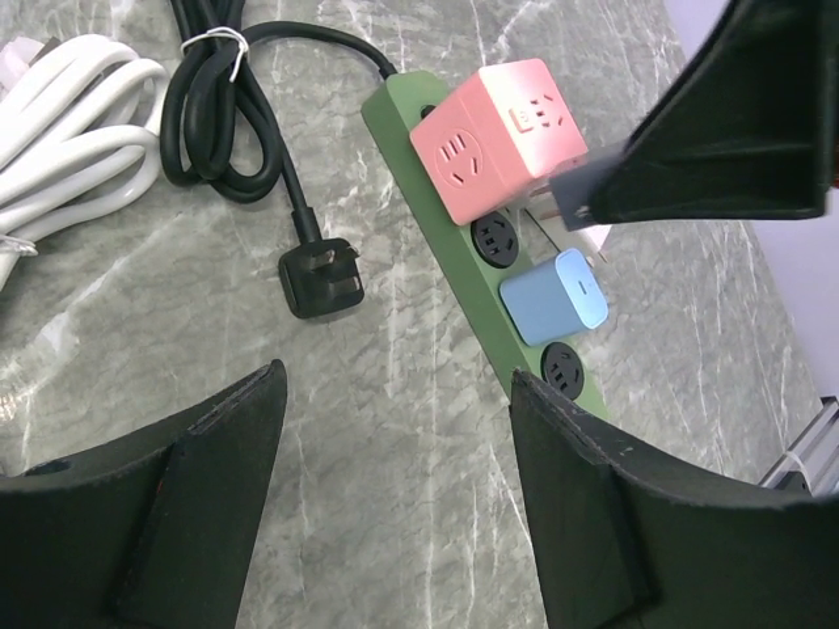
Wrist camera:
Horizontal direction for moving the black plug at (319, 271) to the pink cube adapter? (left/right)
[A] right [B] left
[A]
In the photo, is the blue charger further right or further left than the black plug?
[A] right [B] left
[A]
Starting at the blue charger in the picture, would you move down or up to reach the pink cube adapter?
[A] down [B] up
[B]
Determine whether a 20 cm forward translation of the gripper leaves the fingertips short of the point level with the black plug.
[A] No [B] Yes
[A]
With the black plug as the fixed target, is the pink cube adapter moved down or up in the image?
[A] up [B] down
[B]
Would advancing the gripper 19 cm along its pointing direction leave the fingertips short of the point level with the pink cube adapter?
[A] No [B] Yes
[A]
